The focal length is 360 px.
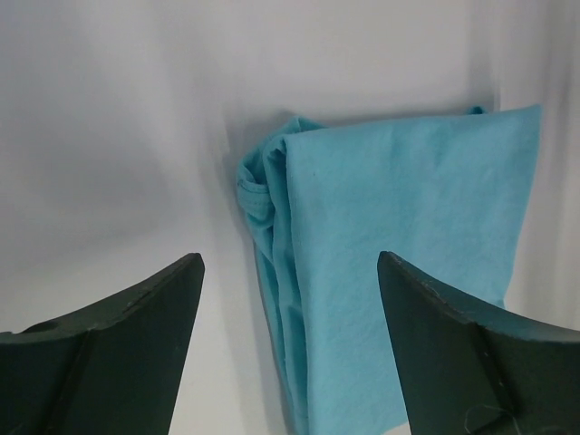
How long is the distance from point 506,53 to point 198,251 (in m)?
0.279

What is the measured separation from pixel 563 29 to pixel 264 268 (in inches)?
13.49

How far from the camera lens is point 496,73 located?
27.8 cm

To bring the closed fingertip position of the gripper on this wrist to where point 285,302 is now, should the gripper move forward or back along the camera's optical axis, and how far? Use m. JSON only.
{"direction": "forward", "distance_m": 0.044}

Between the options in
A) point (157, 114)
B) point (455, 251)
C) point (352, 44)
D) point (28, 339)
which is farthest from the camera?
point (455, 251)

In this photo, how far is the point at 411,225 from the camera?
22.6 centimetres

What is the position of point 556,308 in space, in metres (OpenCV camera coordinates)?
(0.319, 0.111, 0.426)

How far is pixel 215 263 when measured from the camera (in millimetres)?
183

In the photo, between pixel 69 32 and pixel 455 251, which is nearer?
pixel 69 32

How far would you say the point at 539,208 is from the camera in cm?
35.5

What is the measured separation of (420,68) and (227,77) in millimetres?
135

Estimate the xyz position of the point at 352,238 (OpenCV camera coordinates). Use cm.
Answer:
(3.3, 1.2, 20.1)

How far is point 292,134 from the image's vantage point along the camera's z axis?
168 mm

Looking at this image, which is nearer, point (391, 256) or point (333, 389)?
point (391, 256)

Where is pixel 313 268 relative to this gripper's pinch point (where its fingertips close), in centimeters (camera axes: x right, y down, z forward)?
(1.2, 0.9, 3.7)

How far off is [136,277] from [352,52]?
0.168 m

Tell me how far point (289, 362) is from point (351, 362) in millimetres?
40

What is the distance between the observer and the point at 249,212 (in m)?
0.178

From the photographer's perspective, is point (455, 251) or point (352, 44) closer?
point (352, 44)

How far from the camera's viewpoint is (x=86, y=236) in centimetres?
14.8

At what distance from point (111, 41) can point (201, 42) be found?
1.48 inches

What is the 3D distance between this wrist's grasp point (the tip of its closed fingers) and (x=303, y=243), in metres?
0.030

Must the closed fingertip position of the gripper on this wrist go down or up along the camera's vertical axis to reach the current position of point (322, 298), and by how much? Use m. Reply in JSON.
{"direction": "down", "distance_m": 0.026}

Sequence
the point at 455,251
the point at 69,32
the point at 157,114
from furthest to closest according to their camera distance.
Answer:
the point at 455,251
the point at 157,114
the point at 69,32

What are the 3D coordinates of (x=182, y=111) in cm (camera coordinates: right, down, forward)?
(-5.1, -4.9, 16.3)

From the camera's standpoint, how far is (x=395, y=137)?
0.198m

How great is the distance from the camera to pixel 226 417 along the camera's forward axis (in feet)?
0.673
